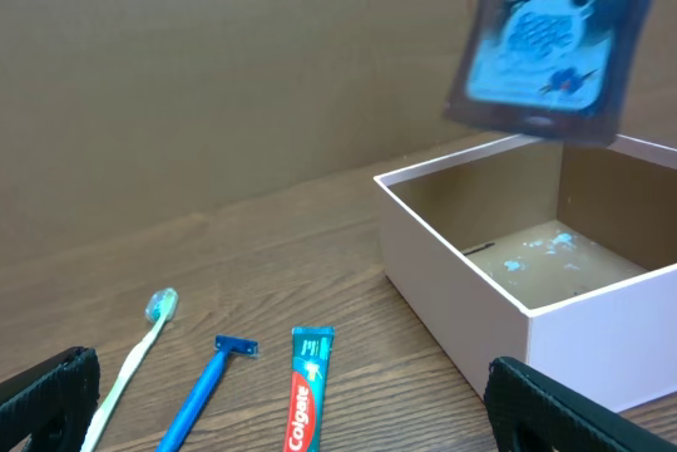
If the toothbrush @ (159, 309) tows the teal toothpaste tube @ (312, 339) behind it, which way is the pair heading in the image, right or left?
Left.

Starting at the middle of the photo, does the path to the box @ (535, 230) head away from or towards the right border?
Towards.

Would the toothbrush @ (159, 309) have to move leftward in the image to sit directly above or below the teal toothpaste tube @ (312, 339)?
No.

